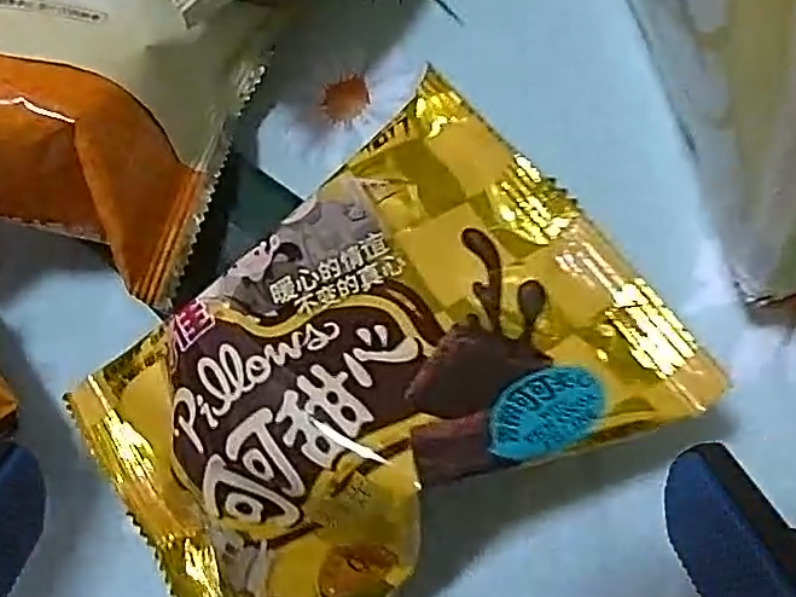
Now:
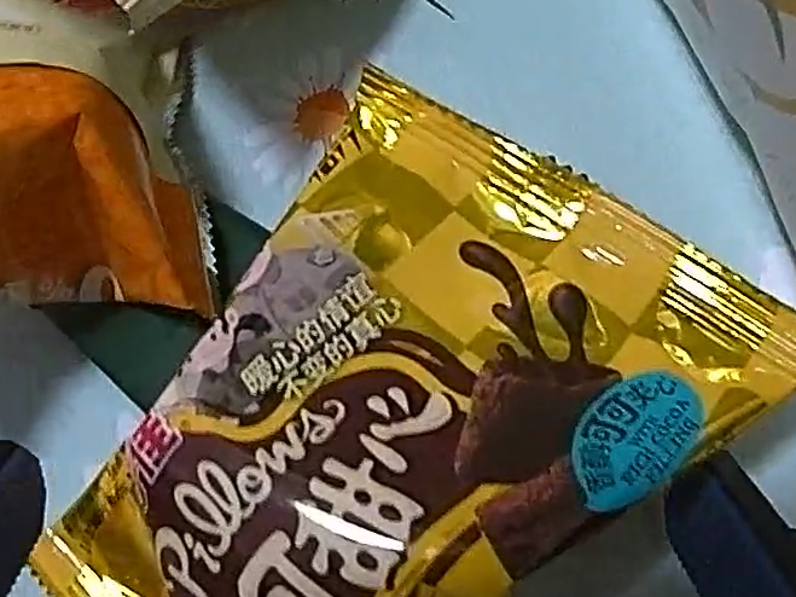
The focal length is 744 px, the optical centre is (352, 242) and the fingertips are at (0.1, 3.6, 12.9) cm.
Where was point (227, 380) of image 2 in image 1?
[259, 288]
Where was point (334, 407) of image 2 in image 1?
[332, 327]
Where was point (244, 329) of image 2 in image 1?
[281, 253]
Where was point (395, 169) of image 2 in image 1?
[431, 157]
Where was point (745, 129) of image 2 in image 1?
[691, 132]
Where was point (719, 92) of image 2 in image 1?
[673, 100]
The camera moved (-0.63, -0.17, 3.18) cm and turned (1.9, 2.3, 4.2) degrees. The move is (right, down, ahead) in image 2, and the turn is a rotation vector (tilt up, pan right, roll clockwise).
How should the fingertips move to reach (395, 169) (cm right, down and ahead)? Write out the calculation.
In image 1: (431, 157)
Lens distortion: small
Without the rotation = (431, 157) rotated by (-1.9, -2.3, -4.2) degrees = (395, 178)
Shift in y = 178 - 169 = 9 px, too small to triangulate
Estimated depth: about 11.7 cm
Right of the camera = (x - centre x) * depth / focal length = (395 - 352) * 11.7 / 744 = 0.7 cm
Down from the camera = (y - centre y) * depth / focal length = (169 - 242) * 11.7 / 744 = -1.1 cm
Offset = (right, down, depth) - fingertips = (0.7, -1.1, 11.7) - (0.1, 3.6, 12.9) = (0.6, -4.7, -1.2) cm
Would the fingertips close on that exact spot? no
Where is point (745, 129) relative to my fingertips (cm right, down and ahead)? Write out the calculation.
In image 1: (691, 132)
Lens distortion: too large to triangulate
Estimated depth: about 12.6 cm
Right of the camera: about 7.5 cm
Down from the camera: about -2.1 cm
Offset = (right, down, depth) - fingertips = (7.5, -2.1, 12.6) - (0.1, 3.6, 12.9) = (7.4, -5.7, -0.3) cm
Would the fingertips close on that exact spot? no
